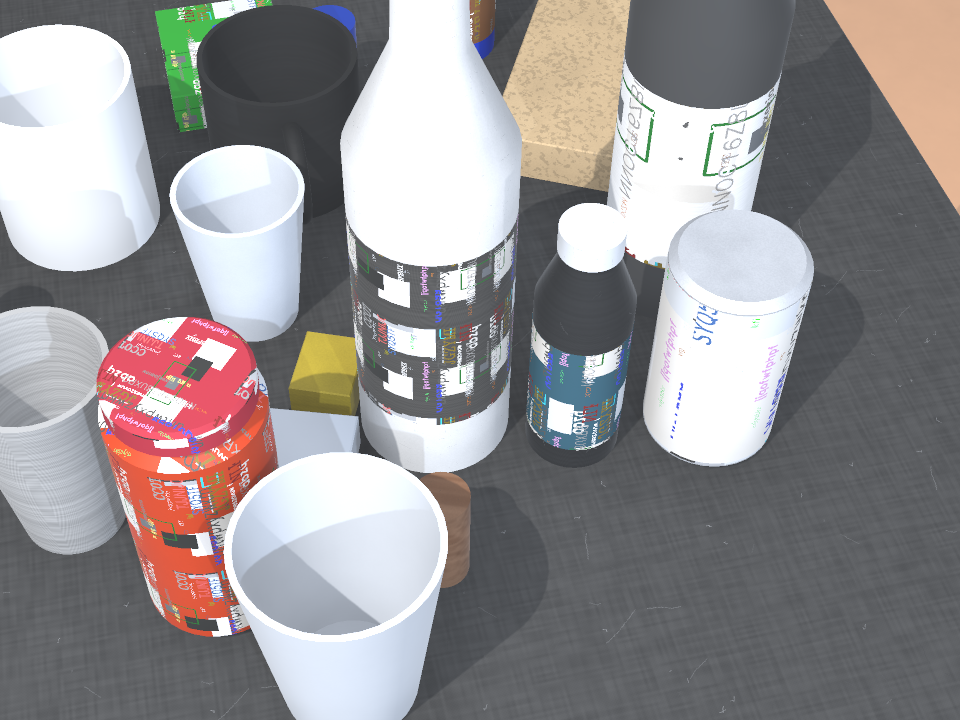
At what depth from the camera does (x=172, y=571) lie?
62.5 centimetres

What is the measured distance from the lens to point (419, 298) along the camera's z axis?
0.632 metres

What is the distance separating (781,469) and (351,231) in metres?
0.257

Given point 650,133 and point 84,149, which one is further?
point 84,149

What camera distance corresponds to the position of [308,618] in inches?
25.95

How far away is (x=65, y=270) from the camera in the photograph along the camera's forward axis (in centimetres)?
81.5

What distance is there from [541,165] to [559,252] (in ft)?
0.744

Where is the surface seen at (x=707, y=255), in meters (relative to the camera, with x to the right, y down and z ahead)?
(0.103, -0.047, 0.661)

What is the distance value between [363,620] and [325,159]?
27.5cm

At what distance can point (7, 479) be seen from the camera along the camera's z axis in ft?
2.110

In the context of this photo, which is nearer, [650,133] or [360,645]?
[360,645]

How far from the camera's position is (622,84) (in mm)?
716

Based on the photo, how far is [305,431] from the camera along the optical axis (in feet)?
2.354

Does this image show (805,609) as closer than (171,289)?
Yes

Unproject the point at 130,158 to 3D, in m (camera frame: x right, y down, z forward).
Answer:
(-0.187, -0.108, 0.785)

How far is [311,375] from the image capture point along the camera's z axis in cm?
73.9

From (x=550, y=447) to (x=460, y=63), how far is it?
0.229 m
